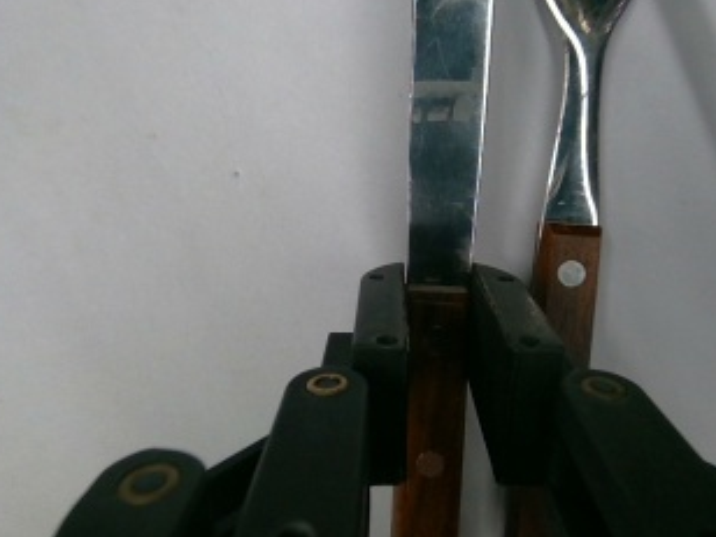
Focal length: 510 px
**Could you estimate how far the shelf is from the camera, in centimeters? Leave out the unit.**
Not visible

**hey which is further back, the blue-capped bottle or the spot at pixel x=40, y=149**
Blue-capped bottle not visible

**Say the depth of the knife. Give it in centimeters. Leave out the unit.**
8.5

